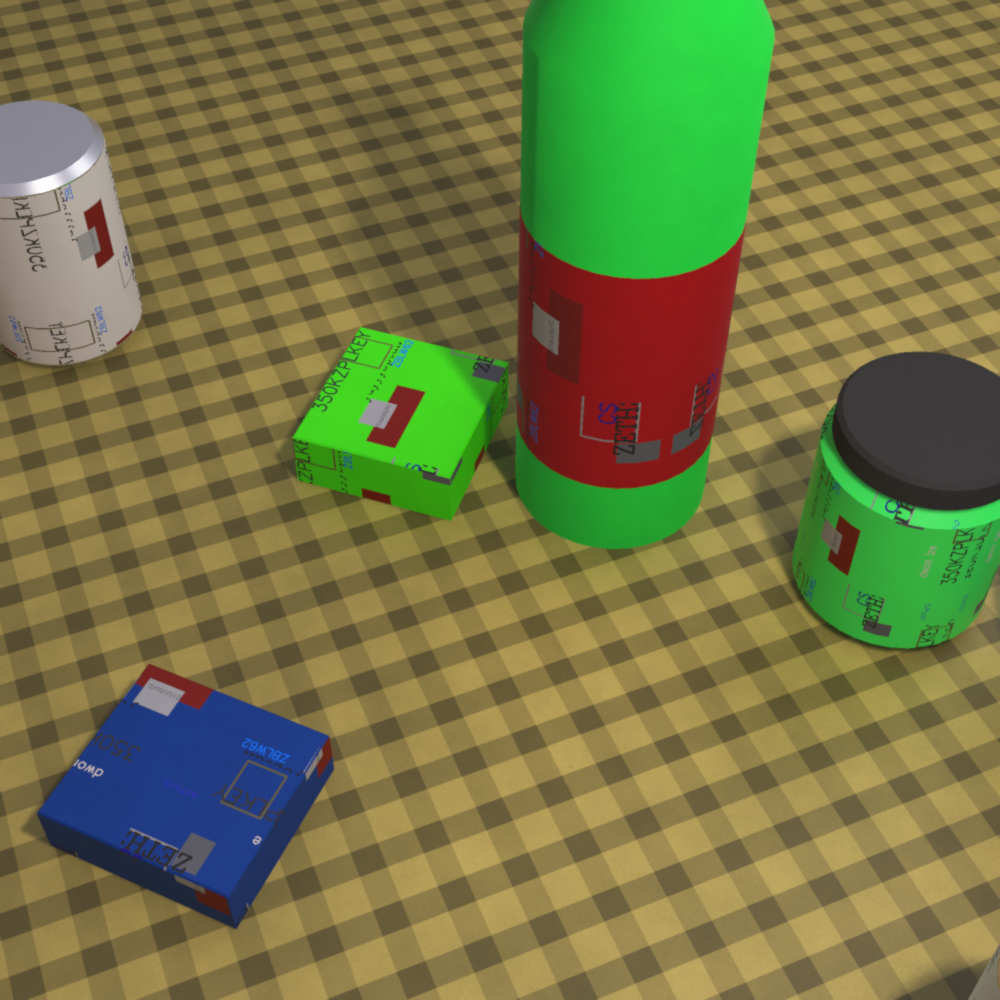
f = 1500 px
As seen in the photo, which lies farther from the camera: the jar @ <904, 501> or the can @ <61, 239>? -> The can is further away.
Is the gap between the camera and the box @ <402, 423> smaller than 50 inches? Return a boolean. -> True
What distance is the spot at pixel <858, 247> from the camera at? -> I'd say 32.0 inches.
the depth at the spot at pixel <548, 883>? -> I'd say 22.0 inches.
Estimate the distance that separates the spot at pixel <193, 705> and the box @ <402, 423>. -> About 6.6 inches.
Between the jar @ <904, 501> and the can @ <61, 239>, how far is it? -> ~15.5 inches
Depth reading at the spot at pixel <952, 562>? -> 23.0 inches.
